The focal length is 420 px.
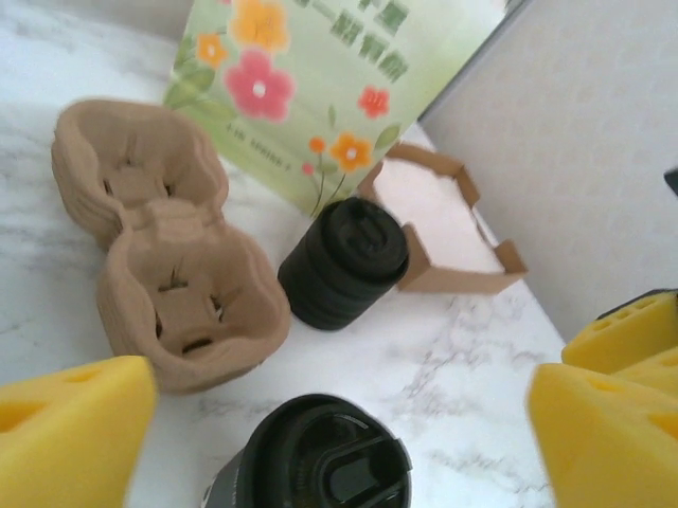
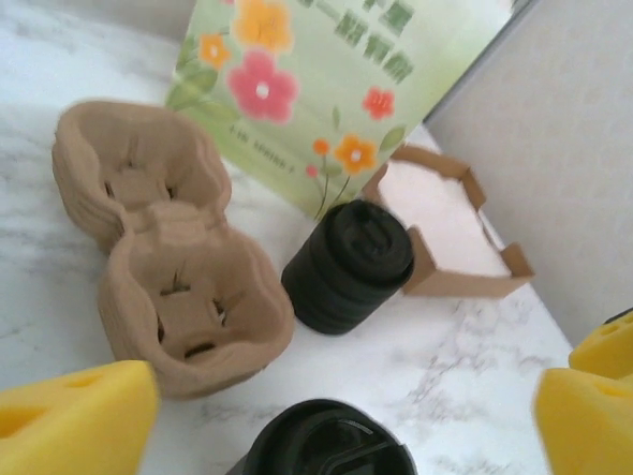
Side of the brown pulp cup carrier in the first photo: left.
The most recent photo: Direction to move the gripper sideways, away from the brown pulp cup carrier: right.
